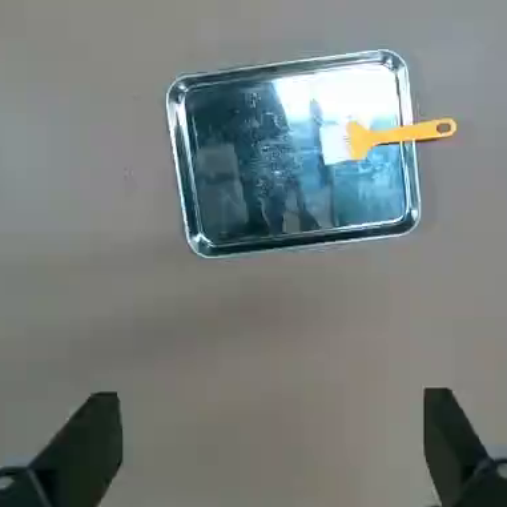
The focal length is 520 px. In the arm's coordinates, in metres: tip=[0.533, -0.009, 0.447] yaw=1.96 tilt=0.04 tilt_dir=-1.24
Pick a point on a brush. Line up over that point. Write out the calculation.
Brush: at (349, 143)
Spot straight below the gripper: (312, 215)
Offset right in the image ≈ 0.042 m
Offset up in the image ≈ 0.083 m
Image right, in the arm's axes = (cos(yaw), sin(yaw)) = (cos(1.96), sin(1.96)) = (-0.379, 0.925)
Image up, in the arm's axes = (-sin(yaw), cos(yaw)) = (-0.925, -0.379)
Move = offset right × image right + offset up × image up = 0.042 × (-0.379, 0.925) + 0.083 × (-0.925, -0.379) = (-0.093, 0.007) m
Goal = tip + move = (0.533, -0.009) + (-0.093, 0.007) = (0.440, -0.002) m
Length of the move = √((-0.093)² + 0.007²) = 0.093 m
Lined up before the move (within 0.02 m)? 0.093 ≥ 0.02, so no
